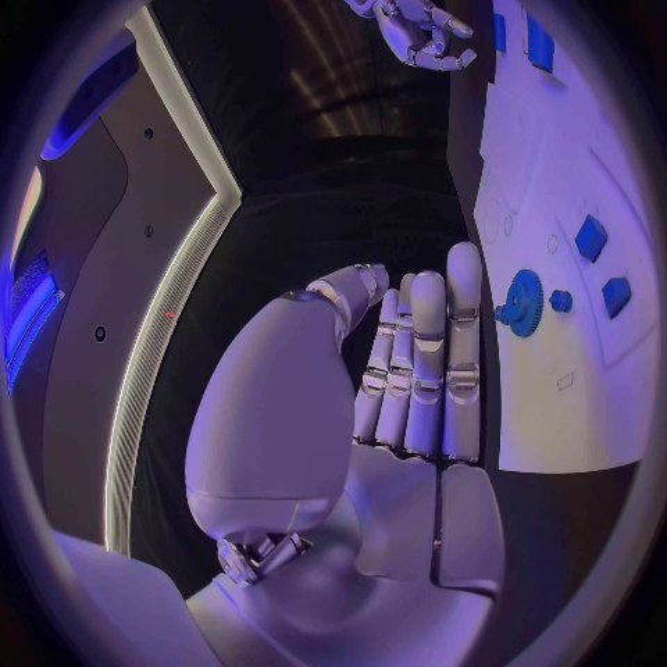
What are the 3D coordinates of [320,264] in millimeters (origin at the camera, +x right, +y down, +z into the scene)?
(-76, -265, 873)

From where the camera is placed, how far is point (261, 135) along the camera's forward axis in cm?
105.4

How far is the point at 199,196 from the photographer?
1148mm

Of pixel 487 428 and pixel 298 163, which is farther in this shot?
pixel 298 163

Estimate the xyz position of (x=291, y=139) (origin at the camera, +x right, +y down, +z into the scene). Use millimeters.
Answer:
(-329, -1137, 1068)

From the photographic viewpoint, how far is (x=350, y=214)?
923mm

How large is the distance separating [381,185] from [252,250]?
0.85 meters

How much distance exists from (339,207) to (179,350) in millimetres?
1262

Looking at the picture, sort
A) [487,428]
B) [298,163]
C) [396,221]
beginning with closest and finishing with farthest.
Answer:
1. [487,428]
2. [396,221]
3. [298,163]

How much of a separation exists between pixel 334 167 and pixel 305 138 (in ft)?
0.93

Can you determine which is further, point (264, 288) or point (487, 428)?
point (264, 288)

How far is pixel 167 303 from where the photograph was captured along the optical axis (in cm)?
102.9

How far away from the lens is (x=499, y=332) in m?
0.21

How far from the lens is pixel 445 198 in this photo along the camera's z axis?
2.623 feet

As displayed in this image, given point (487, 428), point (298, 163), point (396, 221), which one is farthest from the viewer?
point (298, 163)

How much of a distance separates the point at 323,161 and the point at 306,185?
215 mm

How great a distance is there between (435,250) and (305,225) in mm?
703

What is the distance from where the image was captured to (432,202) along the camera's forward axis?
31.87 inches

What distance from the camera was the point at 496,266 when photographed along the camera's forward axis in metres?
0.22

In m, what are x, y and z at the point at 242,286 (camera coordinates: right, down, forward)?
(-0.543, -0.218, 0.997)

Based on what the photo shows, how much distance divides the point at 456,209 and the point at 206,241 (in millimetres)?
1707

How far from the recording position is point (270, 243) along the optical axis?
1.04 m

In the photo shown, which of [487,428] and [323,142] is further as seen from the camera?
[323,142]
